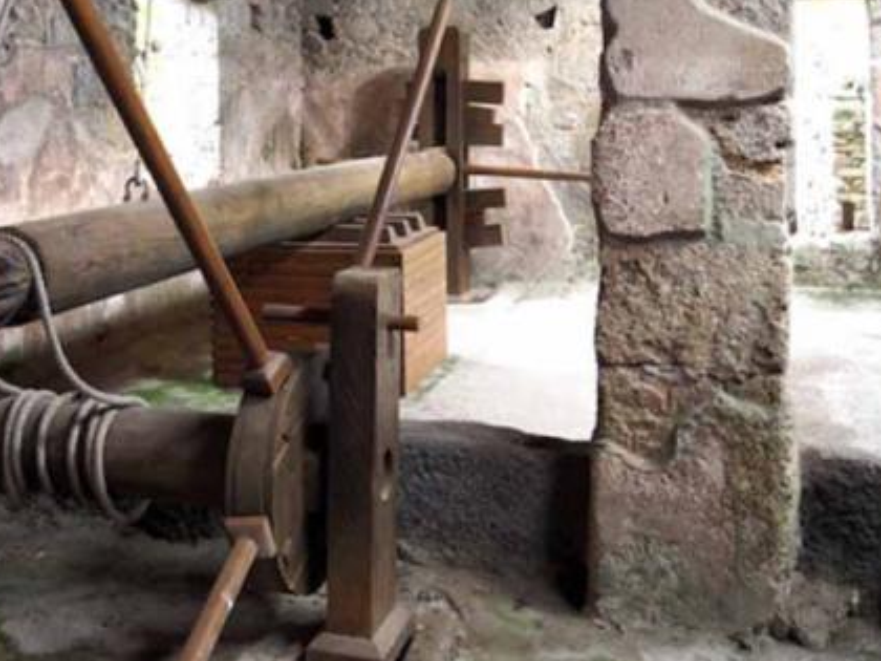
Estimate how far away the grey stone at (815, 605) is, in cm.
188.0
